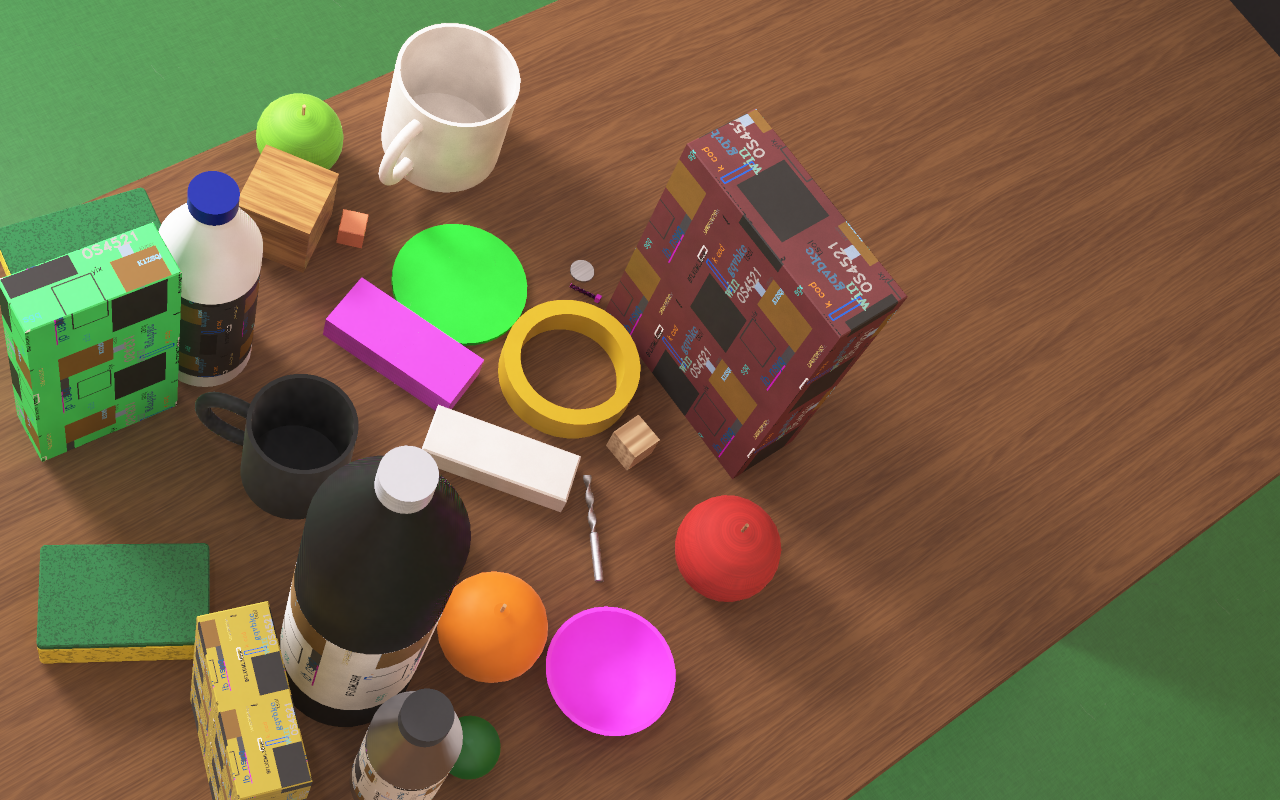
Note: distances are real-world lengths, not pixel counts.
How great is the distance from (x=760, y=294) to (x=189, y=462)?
1.298 ft

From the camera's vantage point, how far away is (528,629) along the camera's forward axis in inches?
43.19

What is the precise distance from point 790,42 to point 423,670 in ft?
2.06

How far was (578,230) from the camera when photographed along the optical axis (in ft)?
4.29

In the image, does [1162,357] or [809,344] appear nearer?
[809,344]

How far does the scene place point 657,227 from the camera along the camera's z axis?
3.827 feet

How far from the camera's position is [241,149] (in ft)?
4.15

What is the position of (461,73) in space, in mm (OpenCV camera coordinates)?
(-134, -246, 1302)

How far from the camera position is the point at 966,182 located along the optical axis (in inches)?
56.05

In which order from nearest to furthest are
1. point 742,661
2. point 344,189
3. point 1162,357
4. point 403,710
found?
1. point 403,710
2. point 742,661
3. point 344,189
4. point 1162,357

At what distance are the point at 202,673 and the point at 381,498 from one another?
0.20 m

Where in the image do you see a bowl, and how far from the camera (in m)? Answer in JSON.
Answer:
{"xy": [610, 671], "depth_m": 1.159}

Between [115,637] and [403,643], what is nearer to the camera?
[403,643]

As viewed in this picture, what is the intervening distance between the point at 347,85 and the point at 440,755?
5.184 ft

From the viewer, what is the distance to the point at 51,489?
1121mm

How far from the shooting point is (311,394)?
3.726 ft

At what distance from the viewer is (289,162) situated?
3.963ft

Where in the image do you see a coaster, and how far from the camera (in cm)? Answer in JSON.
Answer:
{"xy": [461, 282], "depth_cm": 125.9}

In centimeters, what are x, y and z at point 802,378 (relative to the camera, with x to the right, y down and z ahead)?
(10.4, -1.4, 111.0)
